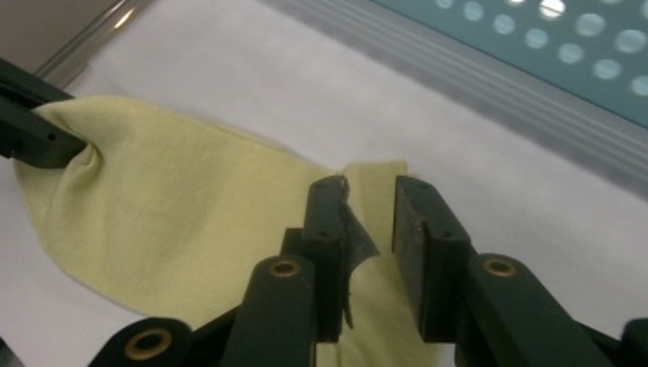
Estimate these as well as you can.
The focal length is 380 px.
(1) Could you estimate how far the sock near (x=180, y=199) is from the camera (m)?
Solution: I'd estimate 0.16 meters.
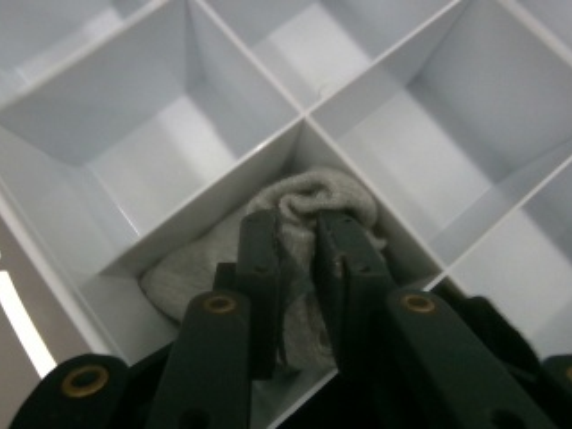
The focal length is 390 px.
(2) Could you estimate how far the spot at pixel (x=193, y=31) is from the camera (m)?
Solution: I'd estimate 0.15 meters.
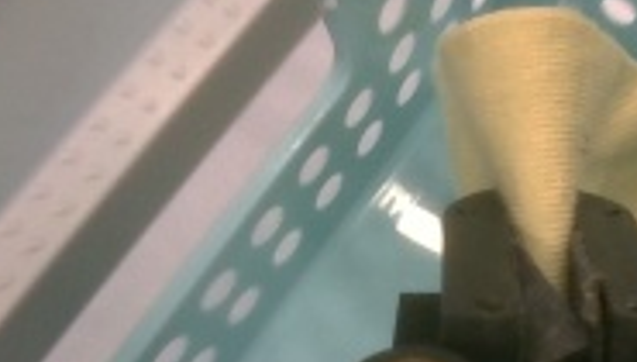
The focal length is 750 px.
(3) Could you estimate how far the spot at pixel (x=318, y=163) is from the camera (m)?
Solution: I'd estimate 0.15 meters.
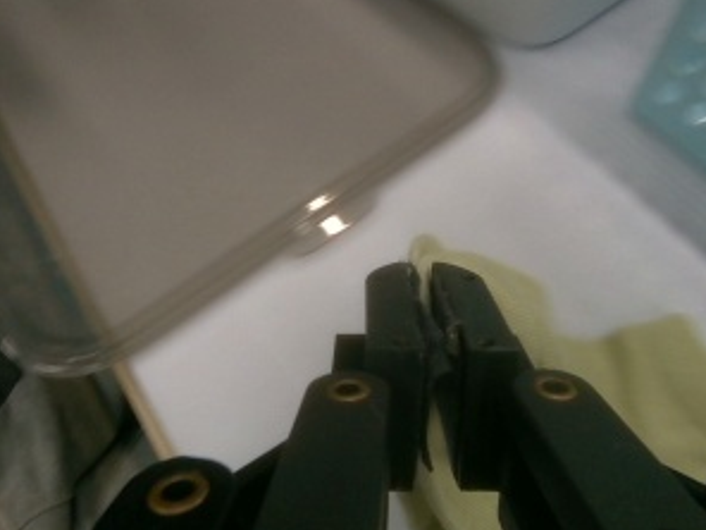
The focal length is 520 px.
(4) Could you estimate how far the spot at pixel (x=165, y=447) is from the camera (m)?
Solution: I'd estimate 0.17 meters.
